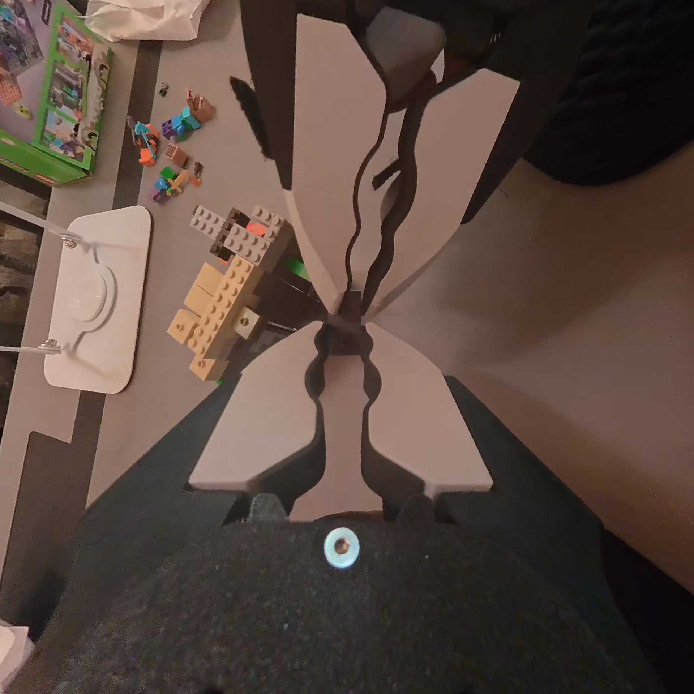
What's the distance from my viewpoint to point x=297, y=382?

90 mm

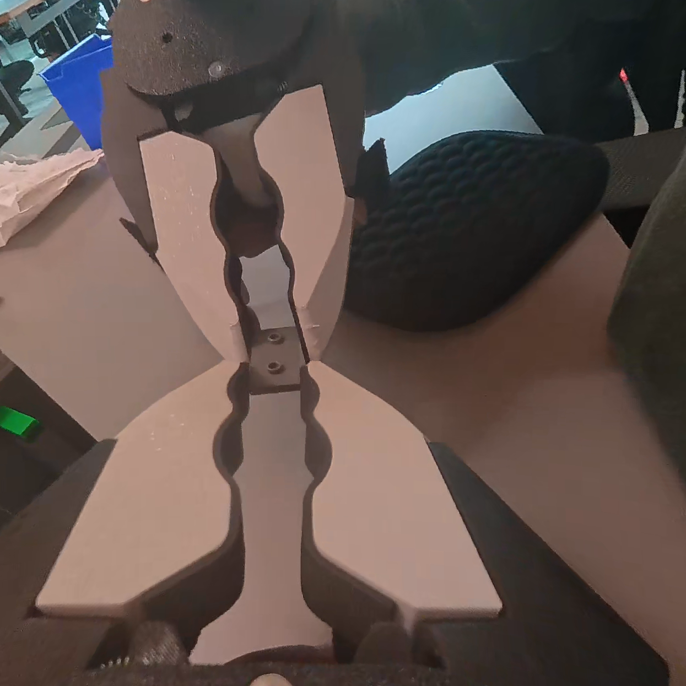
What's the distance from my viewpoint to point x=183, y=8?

163 mm

